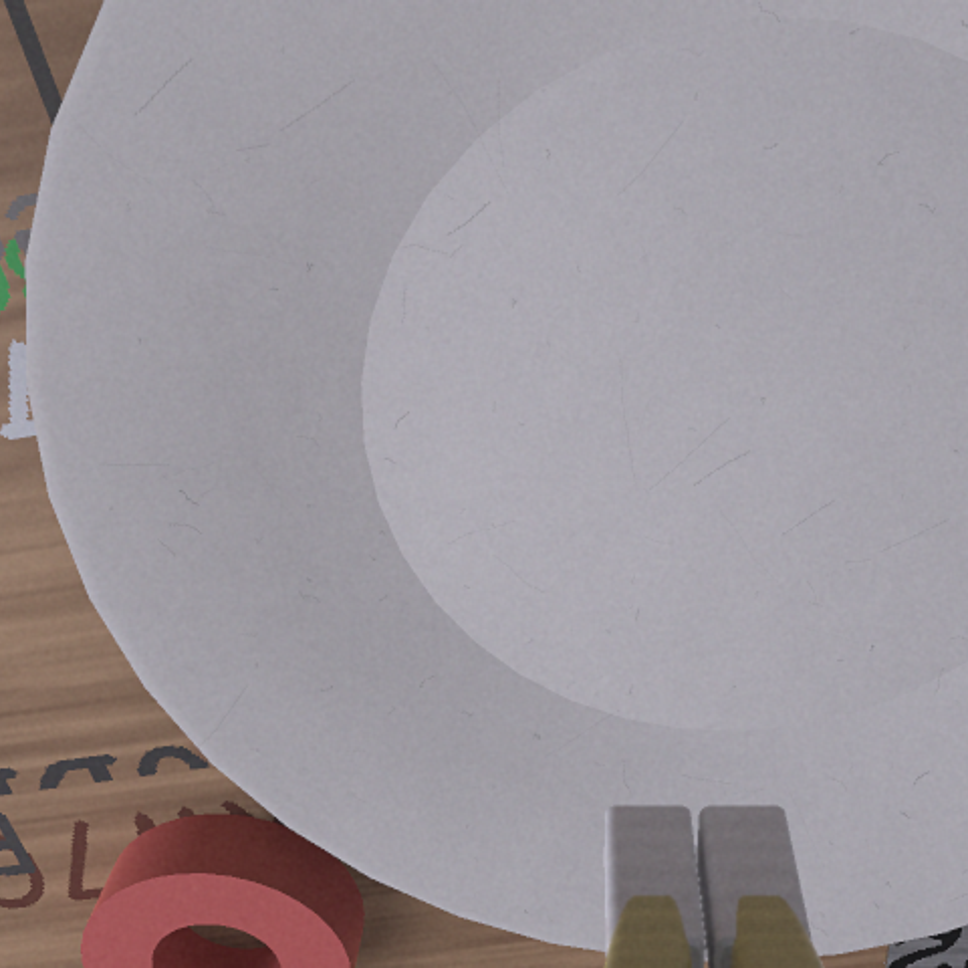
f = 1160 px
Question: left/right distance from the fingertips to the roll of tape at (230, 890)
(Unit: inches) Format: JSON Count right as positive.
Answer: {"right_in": -3.7}

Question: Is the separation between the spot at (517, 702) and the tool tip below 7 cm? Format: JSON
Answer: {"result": false}

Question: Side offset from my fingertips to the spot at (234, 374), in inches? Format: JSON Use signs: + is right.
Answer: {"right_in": -3.0}

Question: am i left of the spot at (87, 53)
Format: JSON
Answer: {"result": false}

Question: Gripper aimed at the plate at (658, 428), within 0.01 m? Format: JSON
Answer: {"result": false}

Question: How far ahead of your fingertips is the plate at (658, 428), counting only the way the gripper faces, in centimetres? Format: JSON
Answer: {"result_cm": 12.9}

